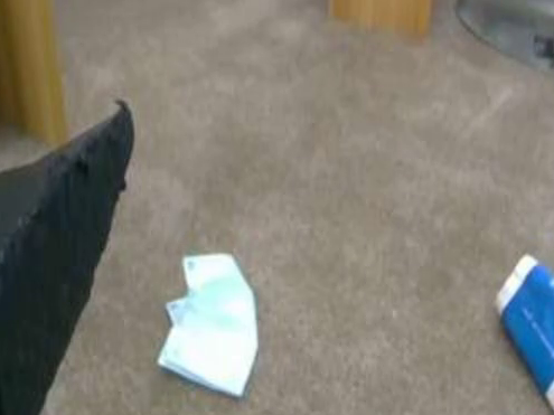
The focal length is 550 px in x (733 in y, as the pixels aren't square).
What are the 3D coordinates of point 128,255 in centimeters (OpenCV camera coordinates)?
(-17.6, 4.1, 67.1)

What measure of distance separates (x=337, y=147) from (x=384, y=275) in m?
0.24

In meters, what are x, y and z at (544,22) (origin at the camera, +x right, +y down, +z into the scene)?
(0.649, -0.334, 1.247)

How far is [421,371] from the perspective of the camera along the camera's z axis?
559mm

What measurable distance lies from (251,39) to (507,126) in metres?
0.53

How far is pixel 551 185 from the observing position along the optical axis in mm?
788

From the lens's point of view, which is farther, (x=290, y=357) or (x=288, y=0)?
(x=288, y=0)

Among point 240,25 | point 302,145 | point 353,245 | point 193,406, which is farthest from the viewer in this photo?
point 240,25

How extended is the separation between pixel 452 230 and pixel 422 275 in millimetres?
92

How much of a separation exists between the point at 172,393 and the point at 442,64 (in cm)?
77.5

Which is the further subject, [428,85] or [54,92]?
[428,85]

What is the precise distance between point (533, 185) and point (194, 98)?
0.56 meters

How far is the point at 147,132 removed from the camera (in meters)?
0.87

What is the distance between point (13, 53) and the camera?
78.7cm

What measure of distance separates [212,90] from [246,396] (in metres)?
0.53

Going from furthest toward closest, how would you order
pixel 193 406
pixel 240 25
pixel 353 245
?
pixel 240 25, pixel 353 245, pixel 193 406

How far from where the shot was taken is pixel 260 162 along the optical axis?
0.81 m

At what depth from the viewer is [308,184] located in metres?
0.78

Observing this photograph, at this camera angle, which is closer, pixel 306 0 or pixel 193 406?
pixel 193 406

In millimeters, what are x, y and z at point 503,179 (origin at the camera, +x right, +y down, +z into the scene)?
(339, -31, 794)

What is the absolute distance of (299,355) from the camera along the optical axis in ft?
1.88

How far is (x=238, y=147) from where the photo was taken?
0.84 meters

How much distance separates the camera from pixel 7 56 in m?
0.80
